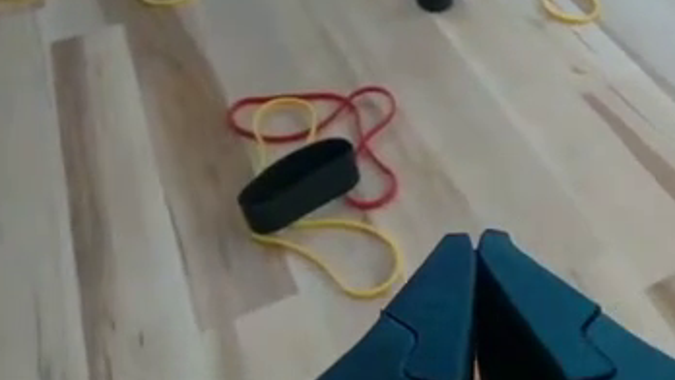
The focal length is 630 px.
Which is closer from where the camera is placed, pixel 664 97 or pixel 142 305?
pixel 142 305

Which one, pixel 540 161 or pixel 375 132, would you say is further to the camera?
pixel 375 132

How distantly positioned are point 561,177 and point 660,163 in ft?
0.169

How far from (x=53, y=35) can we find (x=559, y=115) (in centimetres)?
31.2

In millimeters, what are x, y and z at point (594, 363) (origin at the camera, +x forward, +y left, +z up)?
(60, -25, -17)

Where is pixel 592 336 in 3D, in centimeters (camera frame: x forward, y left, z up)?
(6.5, -2.7, -1.6)

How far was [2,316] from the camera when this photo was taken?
29.1 cm

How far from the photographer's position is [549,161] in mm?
306

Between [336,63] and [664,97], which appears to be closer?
[664,97]

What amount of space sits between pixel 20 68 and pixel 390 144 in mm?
230

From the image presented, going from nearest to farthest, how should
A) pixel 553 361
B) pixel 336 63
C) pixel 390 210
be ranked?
pixel 553 361 < pixel 390 210 < pixel 336 63

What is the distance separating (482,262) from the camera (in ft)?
0.287

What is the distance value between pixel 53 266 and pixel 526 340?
0.279 metres

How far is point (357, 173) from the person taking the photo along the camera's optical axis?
0.998ft

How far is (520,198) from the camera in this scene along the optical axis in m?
0.295

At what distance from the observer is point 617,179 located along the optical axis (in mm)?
294

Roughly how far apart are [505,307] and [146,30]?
0.375 meters

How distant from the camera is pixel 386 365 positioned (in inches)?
2.42

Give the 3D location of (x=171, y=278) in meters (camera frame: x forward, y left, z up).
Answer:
(0.293, 0.072, -0.038)

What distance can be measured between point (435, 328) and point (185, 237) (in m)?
0.250

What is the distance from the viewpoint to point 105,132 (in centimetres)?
35.3

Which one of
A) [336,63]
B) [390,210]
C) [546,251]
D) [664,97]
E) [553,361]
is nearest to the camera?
[553,361]

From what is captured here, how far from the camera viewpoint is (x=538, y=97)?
33.4 centimetres
